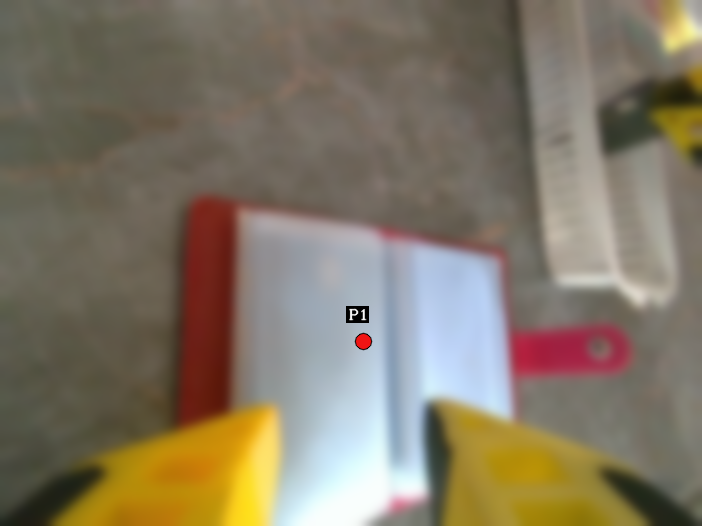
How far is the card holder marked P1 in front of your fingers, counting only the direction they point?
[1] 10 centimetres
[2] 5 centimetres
2
